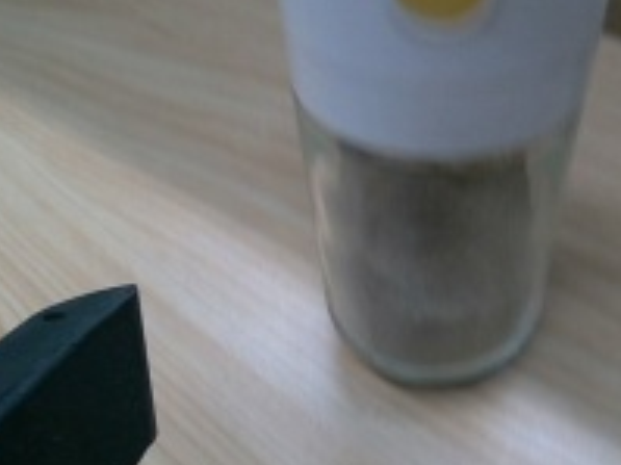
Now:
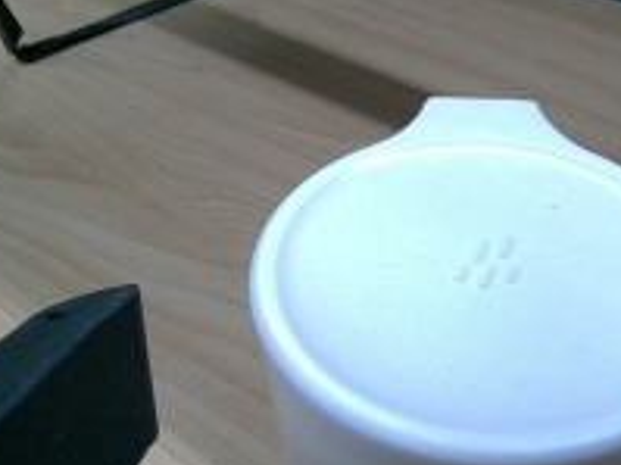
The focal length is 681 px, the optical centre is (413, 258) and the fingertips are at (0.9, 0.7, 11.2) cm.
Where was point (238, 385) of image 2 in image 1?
[242, 155]
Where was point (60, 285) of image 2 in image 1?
[73, 89]
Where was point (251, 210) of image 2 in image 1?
[246, 26]
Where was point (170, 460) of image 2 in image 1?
[182, 212]
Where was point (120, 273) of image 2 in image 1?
[128, 78]
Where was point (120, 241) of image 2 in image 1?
[125, 54]
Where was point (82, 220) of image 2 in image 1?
[87, 38]
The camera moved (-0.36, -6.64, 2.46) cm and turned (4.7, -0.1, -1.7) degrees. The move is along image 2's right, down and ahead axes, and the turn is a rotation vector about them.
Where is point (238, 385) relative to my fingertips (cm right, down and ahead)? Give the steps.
Match in image 1: (242, 155)
Lens distortion: small
With the camera's turn undone = (242, 155) rotated by (-4.7, 0.1, 1.7) degrees = (247, 207)
Disparity in y = 207 - 385 = -178 px
Pixels from centre = 207 - 258 = -51 px
Depth = (focal length * move down - pixels from centre * move ahead) / disparity = (681 * (-6.64) - (-51) * 2.46) / (-178) = (-4521.84 - (-125.46)) / (-178) = -4396.38 / (-178) = 24.7 cm
Right of the camera = (x - centre x) * depth / focal length = (238 - 413) * 24.7 / 681 = -6.3 cm
Down from the camera = (y - centre y) * depth / focal length = (385 - 258) * 24.7 / 681 = 4.6 cm
Offset = (right, down, depth) - fingertips = (-6.3, 4.6, 24.7) - (0.9, 0.7, 11.2) = (-7.2, 3.9, 13.5) cm
Is that point where the fingertips would close? no
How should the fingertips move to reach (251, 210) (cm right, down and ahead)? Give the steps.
Match in image 1: (246, 26)
Lens distortion: small
With the camera's turn undone = (246, 26) rotated by (-4.7, 0.1, 1.7) degrees = (257, 82)
Disparity in y = 82 - 210 = -128 px
Pixels from centre = 82 - 258 = -176 px
Depth = (focal length * move down - pixels from centre * move ahead) / disparity = (681 * (-6.64) - (-176) * 2.46) / (-128) = (-4521.84 - (-432.96)) / (-128) = -4088.88 / (-128) = 31.9 cm
Right of the camera = (x - centre x) * depth / focal length = (251 - 413) * 31.9 / 681 = -7.6 cm
Down from the camera = (y - centre y) * depth / focal length = (210 - 258) * 31.9 / 681 = -2.2 cm
Offset = (right, down, depth) - fingertips = (-7.6, -2.2, 31.9) - (0.9, 0.7, 11.2) = (-8.5, -2.9, 20.7) cm
Is that point where the fingertips would close? no
